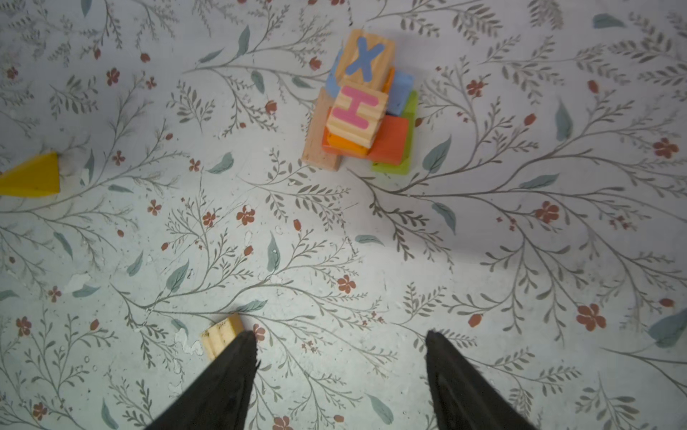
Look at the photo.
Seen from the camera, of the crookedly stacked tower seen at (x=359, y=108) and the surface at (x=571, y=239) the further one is the surface at (x=571, y=239).
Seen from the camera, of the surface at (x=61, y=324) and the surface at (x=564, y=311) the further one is the surface at (x=61, y=324).
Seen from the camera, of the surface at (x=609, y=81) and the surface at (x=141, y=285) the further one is the surface at (x=141, y=285).
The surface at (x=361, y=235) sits 8 inches from the camera.
